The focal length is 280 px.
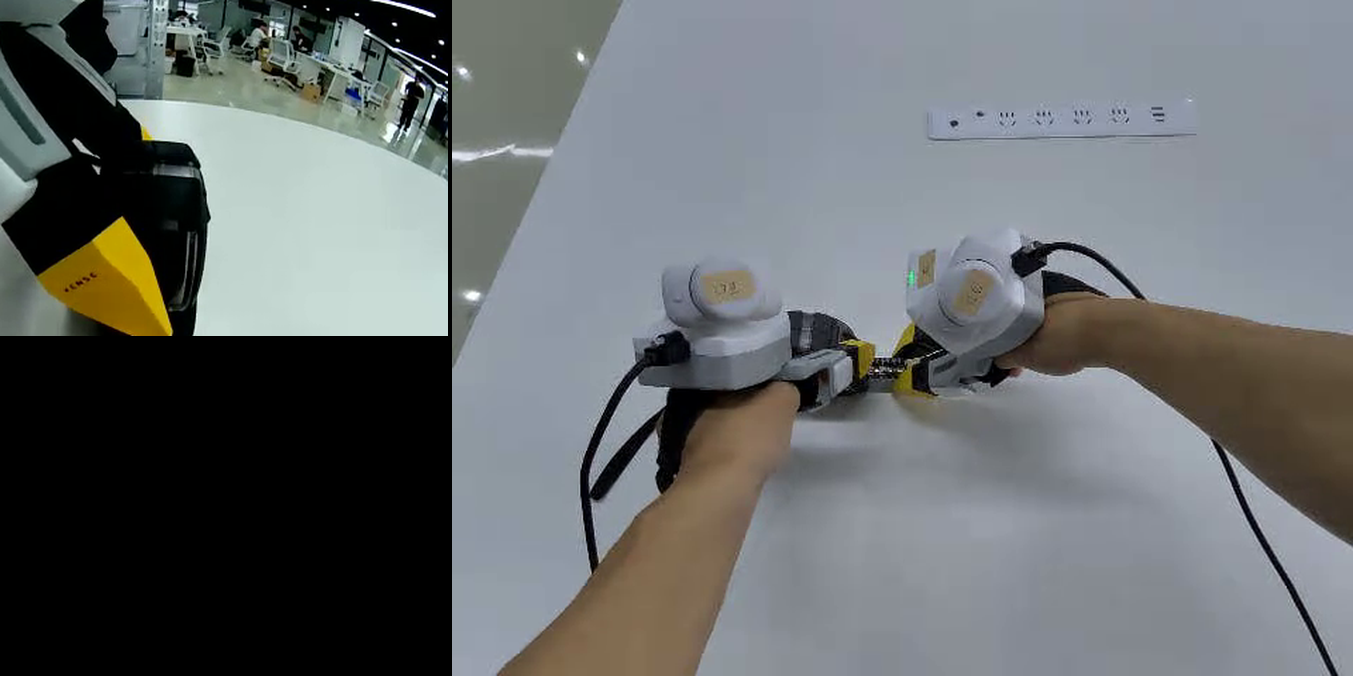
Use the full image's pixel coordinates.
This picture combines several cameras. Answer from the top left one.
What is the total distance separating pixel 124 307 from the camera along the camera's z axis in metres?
0.075

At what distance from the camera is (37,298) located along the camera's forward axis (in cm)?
13.0

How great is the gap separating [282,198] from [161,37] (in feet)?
2.702

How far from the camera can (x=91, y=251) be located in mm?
67

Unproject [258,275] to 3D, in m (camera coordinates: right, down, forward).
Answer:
(0.026, 0.073, 0.188)

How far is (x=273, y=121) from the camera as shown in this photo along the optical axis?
502 mm

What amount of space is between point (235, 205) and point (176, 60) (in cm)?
403.4

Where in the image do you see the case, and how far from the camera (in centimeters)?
[168, 228], 9.5 centimeters

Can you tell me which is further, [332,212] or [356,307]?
[332,212]

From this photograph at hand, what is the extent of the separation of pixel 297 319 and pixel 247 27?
634.9cm

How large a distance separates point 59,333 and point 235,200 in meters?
0.186

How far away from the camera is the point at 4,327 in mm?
105

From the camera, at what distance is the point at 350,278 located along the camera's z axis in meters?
0.211

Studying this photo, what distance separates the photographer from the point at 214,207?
24.7 cm

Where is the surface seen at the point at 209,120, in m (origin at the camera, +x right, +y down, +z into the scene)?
(-0.019, -0.073, 0.434)

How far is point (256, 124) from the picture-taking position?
0.463 m

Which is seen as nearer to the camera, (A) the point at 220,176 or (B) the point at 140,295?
(B) the point at 140,295
